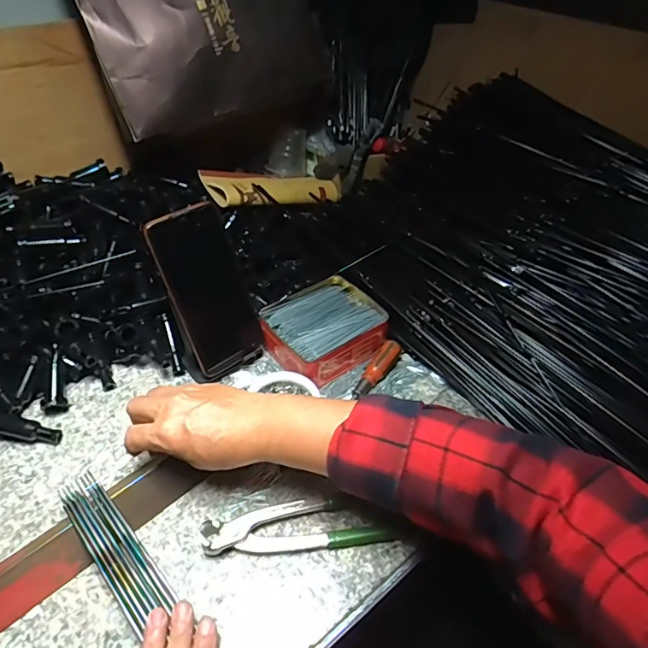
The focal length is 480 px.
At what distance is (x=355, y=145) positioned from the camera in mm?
750

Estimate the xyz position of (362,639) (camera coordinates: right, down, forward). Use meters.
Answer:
(0.044, 0.353, 0.541)

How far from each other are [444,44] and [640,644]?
86.2 cm

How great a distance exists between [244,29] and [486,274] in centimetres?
40.9

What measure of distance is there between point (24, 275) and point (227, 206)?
0.837 ft

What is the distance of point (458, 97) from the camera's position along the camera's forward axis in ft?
2.303

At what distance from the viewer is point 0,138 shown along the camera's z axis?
22.52 inches

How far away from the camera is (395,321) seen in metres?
0.559

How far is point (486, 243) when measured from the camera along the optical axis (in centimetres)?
56.7

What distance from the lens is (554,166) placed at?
0.584 meters

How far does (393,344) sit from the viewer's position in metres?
0.541

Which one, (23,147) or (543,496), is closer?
(543,496)

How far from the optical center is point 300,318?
0.546 meters

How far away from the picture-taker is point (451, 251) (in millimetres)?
571

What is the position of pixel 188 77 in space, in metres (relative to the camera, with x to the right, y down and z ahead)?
(-0.158, -0.287, 0.563)

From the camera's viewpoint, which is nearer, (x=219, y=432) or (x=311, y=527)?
(x=219, y=432)

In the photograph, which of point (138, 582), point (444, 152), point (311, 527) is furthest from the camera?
point (444, 152)

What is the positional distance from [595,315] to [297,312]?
31.8 cm

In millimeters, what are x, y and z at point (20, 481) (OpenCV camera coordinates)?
(-275, 143, 438)

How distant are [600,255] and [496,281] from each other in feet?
0.355

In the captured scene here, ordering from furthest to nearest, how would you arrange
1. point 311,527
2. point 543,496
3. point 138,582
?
1. point 311,527
2. point 138,582
3. point 543,496

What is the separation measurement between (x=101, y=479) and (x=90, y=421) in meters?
0.071

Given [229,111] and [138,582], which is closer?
[138,582]
